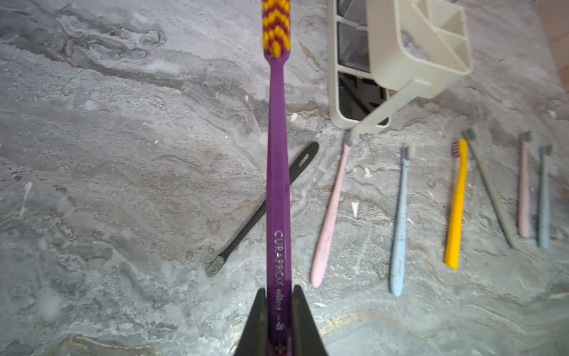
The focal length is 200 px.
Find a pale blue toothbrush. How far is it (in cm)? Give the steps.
Position in the image: (398, 257)
Edges: (395, 296), (407, 146)
Apparent span = sqrt((407 - 395)^2 + (296 - 146)^2) = 150 px
Physical span ≈ 17.9 cm
Depth = focal length * physical span / apparent span = 200 * 17.9 / 150 = 23.9 cm
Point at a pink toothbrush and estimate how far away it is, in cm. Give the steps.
Position in the image: (324, 241)
Edges: (313, 287), (349, 143)
Apparent span = sqrt((349 - 313)^2 + (287 - 143)^2) = 148 px
Physical span ≈ 16.6 cm
Depth = focal length * physical span / apparent span = 200 * 16.6 / 148 = 22.4 cm
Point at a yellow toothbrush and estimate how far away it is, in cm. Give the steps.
Position in the image: (459, 147)
Edges: (452, 268), (460, 139)
Apparent span = sqrt((460 - 452)^2 + (268 - 139)^2) = 129 px
Physical span ≈ 17.5 cm
Depth = focal length * physical span / apparent span = 200 * 17.5 / 129 = 27.1 cm
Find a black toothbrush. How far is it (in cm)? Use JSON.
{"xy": [307, 155], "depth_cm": 23.8}
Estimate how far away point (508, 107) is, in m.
0.363
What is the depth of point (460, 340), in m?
0.246
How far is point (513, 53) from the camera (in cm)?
40.2
